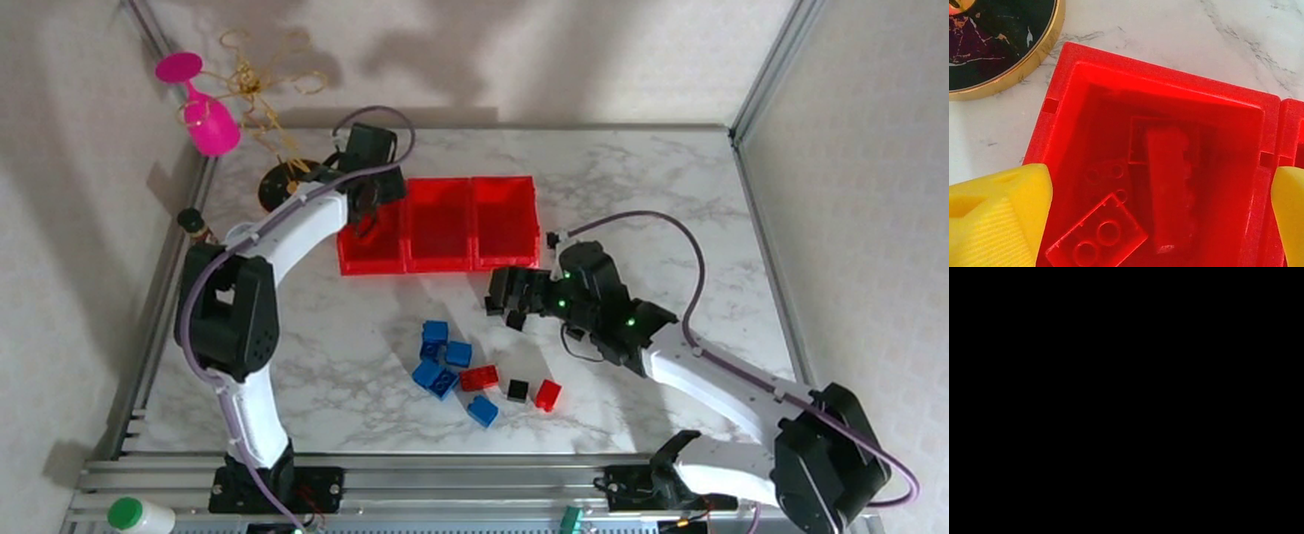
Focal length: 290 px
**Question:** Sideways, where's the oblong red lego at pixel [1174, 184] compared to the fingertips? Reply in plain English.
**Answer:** Roughly 0.8 cm right for the oblong red lego at pixel [1174, 184].

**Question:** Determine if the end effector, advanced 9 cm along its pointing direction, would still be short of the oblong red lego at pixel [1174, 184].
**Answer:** Nope.

